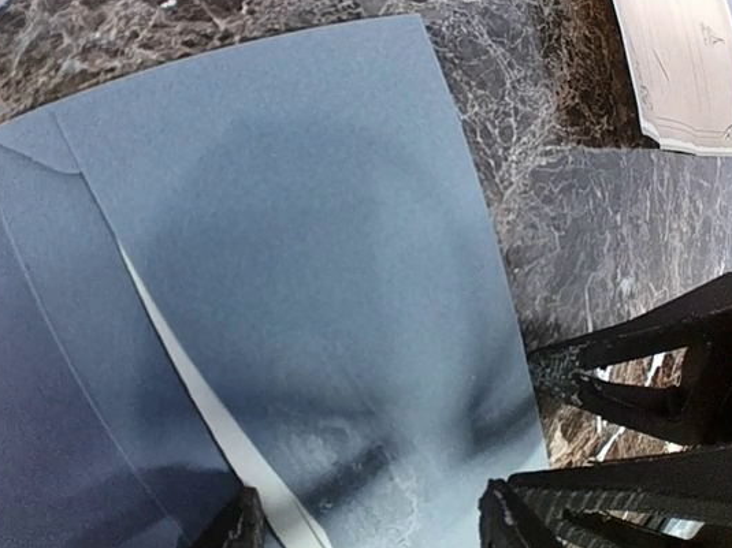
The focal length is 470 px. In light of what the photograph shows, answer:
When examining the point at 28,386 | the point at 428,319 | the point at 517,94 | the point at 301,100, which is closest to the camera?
the point at 28,386

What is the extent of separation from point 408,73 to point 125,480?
11.6 centimetres

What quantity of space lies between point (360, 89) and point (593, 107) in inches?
4.73

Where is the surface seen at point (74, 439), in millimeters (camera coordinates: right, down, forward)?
(-54, 31, 73)

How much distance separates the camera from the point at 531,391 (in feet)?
0.488

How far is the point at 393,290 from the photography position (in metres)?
0.112

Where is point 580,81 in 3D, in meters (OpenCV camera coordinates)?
(0.088, -0.078, 0.167)

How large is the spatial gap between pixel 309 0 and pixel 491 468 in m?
0.143

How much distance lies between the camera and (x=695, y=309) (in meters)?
0.120

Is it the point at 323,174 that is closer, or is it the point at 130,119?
the point at 130,119

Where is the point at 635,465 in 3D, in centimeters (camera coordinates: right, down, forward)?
(6.3, 4.5, 9.1)

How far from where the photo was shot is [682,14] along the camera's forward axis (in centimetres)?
25.2

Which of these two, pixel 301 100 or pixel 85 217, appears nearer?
pixel 85 217

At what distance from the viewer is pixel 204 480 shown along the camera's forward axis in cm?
8.8

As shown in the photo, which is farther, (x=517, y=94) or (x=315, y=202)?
(x=517, y=94)

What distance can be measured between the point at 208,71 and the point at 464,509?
0.138 m

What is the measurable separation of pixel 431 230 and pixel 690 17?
0.318 meters

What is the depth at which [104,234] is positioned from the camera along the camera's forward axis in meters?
0.076

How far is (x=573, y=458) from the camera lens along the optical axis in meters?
0.174

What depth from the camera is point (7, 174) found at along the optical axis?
0.066 meters

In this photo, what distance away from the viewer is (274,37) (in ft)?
0.307

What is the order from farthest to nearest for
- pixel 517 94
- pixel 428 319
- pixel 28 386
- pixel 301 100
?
1. pixel 517 94
2. pixel 428 319
3. pixel 301 100
4. pixel 28 386

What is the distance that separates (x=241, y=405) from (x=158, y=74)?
6.9 centimetres
